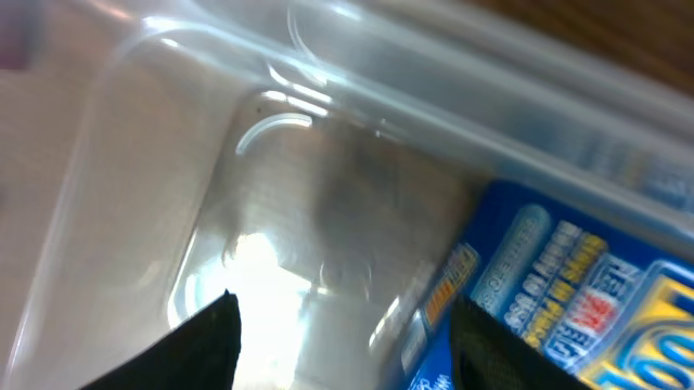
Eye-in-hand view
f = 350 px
(1) How long is a straight line from the fingertips to the container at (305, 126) (inches)? Round it.
Solution: 3 inches.
